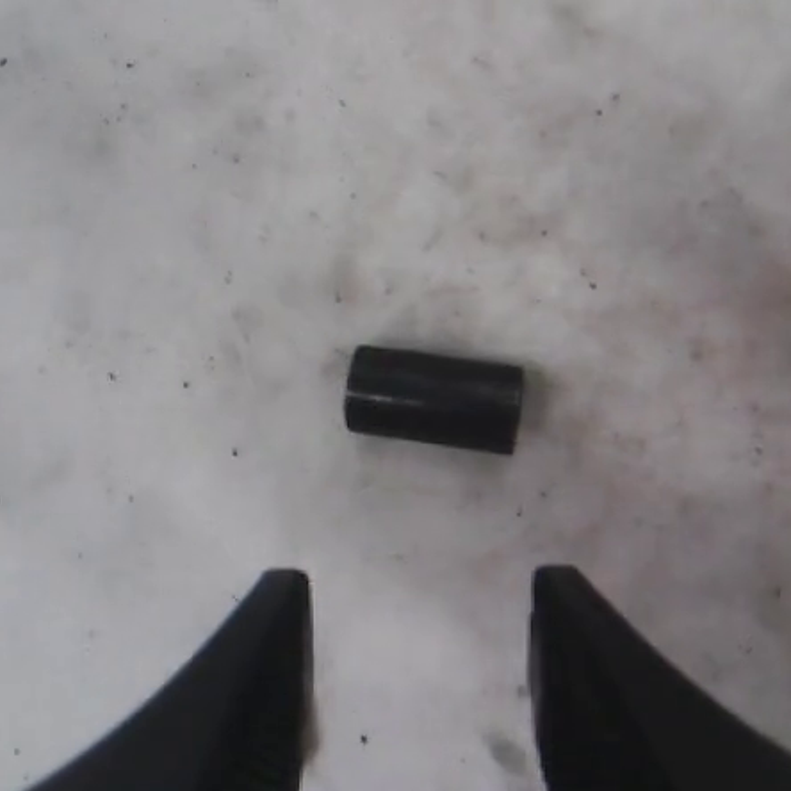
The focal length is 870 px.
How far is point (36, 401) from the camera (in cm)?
19.3
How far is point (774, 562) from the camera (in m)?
0.17
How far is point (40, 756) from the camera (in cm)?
21.3
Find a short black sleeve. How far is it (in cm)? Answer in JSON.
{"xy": [435, 398], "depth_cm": 16.4}
